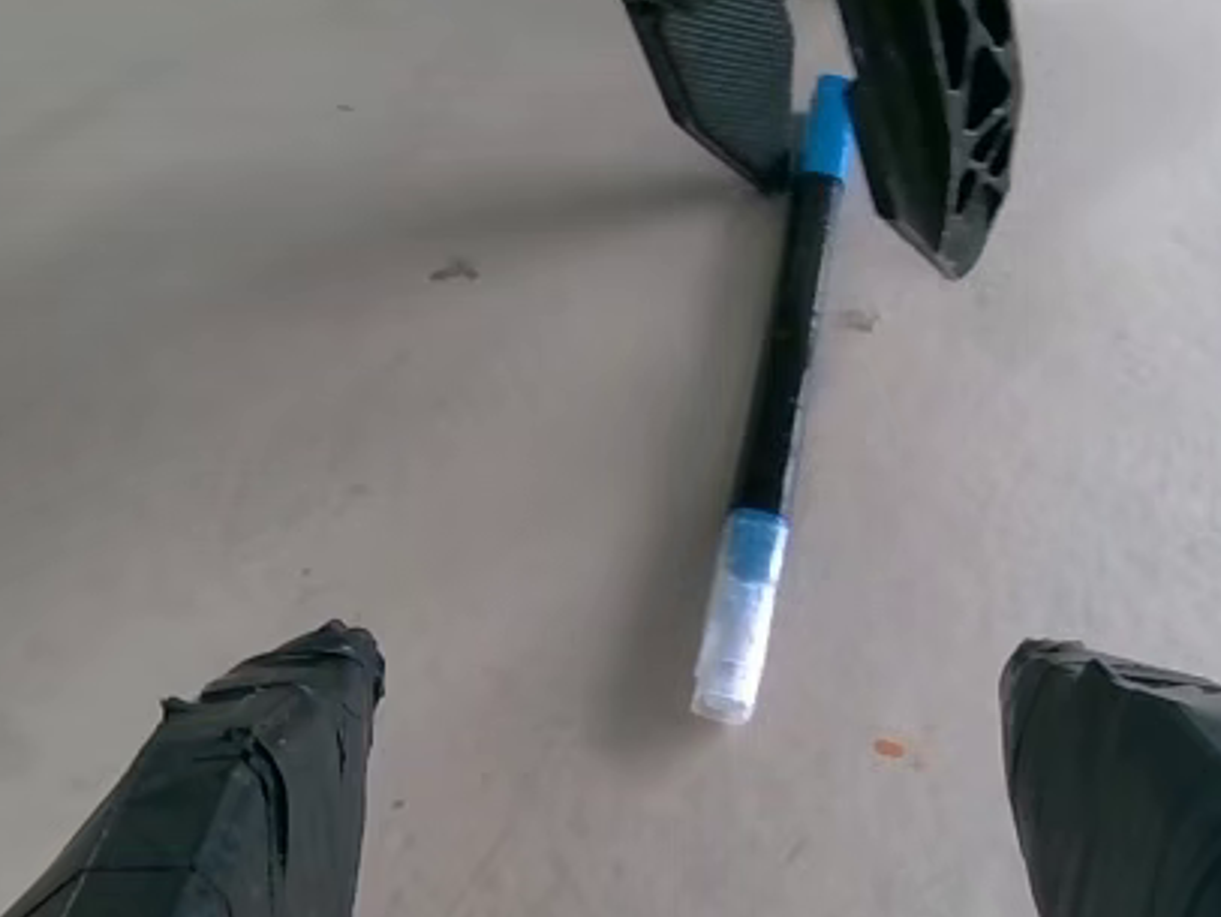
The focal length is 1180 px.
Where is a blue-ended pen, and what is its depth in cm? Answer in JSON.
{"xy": [753, 548], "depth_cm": 17.7}
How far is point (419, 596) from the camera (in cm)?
17.5
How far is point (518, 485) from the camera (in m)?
0.186
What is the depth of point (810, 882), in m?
0.153
